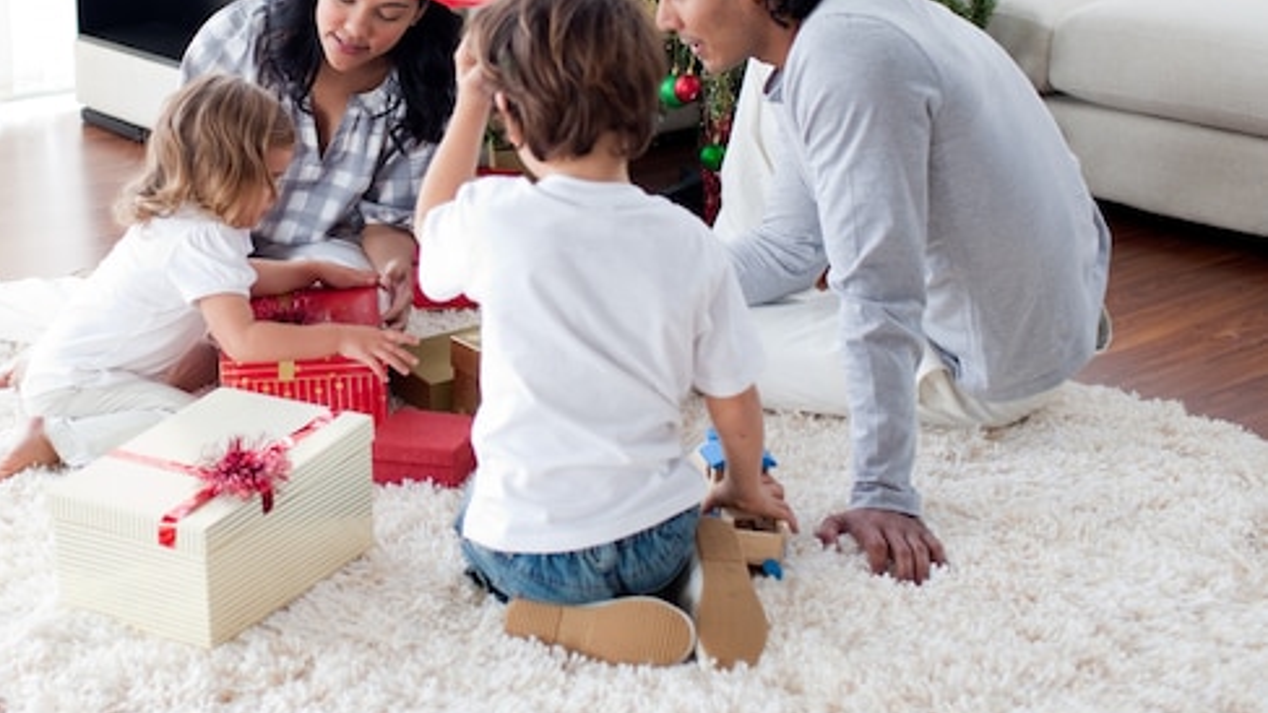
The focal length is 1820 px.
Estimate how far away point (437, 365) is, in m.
2.643
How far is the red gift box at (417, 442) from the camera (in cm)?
241.6
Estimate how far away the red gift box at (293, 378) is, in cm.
248.4
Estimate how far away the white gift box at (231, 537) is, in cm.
204.1
